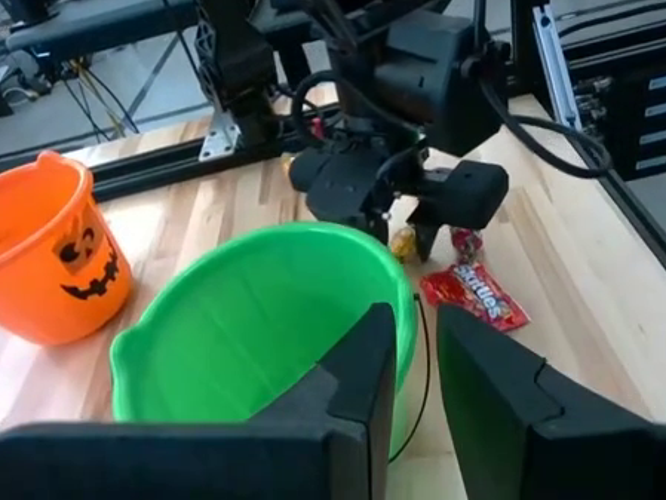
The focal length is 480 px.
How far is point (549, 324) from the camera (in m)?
0.371
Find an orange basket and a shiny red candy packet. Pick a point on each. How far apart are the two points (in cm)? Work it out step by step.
Orange basket: at (14, 251), depth ≈ 36.8 cm
Shiny red candy packet: at (462, 285), depth ≈ 39.8 cm
Difference across the image ≈ 35.2 cm
Depth difference = 39.8 - 36.8 = 3.0 cm
Straight-line distance = √(difference across the image² + depth difference²) = √(35.2² + 3.0²) = 35.3 cm
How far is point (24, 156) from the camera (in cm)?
294.8
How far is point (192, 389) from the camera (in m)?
0.299
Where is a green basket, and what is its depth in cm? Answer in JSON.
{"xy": [251, 315], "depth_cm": 34.1}
